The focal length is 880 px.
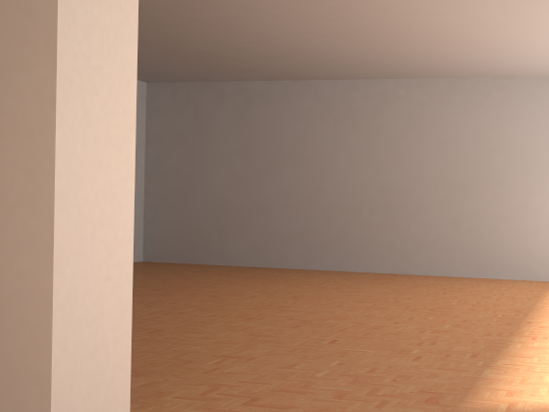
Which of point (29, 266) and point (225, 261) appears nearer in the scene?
point (29, 266)

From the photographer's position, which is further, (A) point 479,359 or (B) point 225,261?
(B) point 225,261

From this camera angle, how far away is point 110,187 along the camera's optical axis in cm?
414

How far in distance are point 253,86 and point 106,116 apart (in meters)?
15.3

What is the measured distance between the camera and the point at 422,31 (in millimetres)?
13556

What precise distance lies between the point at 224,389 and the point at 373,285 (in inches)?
366

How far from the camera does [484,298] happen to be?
12765mm

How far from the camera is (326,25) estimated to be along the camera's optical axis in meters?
13.4

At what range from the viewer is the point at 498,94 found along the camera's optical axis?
17.4m

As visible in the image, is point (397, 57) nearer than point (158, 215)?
Yes

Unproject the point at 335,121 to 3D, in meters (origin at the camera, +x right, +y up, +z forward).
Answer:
(1.28, 1.77, 18.61)

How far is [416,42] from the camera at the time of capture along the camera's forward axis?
14396mm

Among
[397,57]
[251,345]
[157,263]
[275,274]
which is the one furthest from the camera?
[157,263]

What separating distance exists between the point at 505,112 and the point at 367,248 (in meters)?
3.92

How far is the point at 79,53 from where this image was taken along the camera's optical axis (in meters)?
3.89

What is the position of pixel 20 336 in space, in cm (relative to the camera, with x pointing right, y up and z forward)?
(-107, -55, 378)

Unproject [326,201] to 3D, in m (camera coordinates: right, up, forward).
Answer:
(1.10, 0.10, 18.62)

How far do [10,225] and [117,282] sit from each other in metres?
0.61

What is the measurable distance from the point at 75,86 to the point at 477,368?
406 centimetres

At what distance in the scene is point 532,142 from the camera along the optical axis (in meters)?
17.2

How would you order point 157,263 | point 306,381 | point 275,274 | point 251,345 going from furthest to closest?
point 157,263 → point 275,274 → point 251,345 → point 306,381

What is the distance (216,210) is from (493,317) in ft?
33.1

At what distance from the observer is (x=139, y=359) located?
6738mm
